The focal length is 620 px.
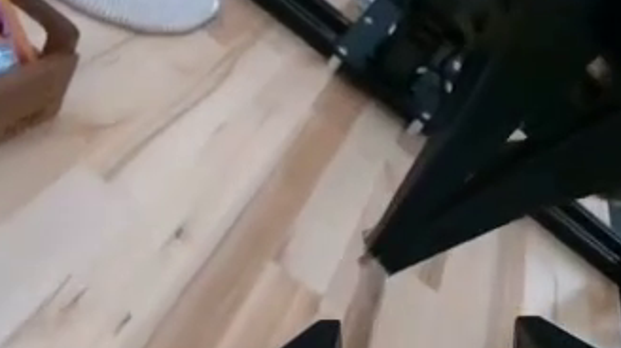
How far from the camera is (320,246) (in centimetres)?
45.6

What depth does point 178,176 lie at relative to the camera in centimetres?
43.1

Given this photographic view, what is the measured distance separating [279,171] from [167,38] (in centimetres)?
14.8

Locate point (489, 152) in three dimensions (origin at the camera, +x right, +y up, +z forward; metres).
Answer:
(0.045, 0.005, 0.151)

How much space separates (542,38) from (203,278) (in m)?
0.285

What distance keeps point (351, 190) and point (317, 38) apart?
0.672 ft

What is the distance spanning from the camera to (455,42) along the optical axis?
61.9 cm

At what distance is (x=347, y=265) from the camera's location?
45.7 cm

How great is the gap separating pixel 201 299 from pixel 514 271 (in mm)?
336

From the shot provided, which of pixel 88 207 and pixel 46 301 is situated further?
pixel 88 207

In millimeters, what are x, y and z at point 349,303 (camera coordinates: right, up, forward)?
(28, -92, 430)

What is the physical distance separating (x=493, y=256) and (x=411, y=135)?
0.513 ft

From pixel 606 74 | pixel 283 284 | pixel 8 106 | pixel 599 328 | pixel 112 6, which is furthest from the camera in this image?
pixel 599 328

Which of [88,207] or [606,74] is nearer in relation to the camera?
[606,74]

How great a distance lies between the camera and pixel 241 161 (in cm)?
47.7

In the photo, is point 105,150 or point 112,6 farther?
point 112,6

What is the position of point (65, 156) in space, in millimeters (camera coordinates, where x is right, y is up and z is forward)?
(-147, 10, 393)

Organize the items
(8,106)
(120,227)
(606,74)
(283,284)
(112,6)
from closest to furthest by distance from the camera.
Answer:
(606,74), (8,106), (120,227), (283,284), (112,6)

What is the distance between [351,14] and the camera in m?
0.769

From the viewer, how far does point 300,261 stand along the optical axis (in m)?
0.435

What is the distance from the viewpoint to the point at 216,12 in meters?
0.593

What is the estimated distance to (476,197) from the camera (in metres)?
0.153

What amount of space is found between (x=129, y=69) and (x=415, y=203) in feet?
1.224
